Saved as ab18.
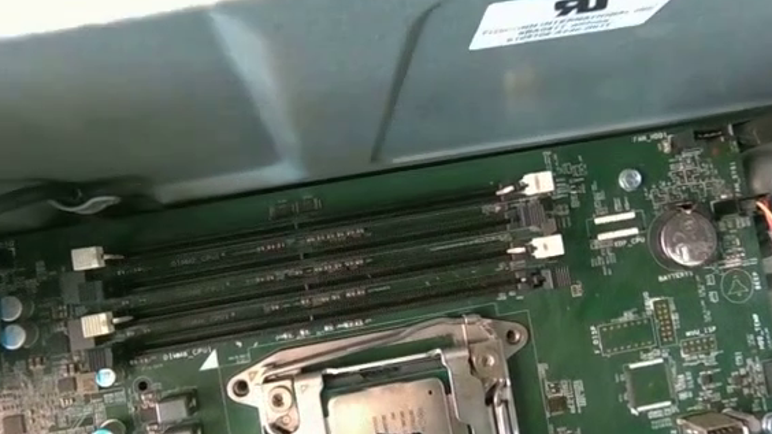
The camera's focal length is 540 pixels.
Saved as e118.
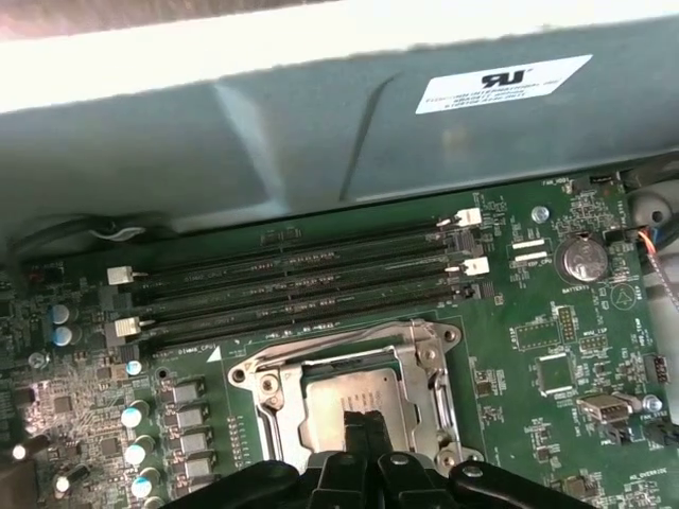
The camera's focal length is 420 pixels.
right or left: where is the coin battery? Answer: right
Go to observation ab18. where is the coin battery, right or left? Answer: right
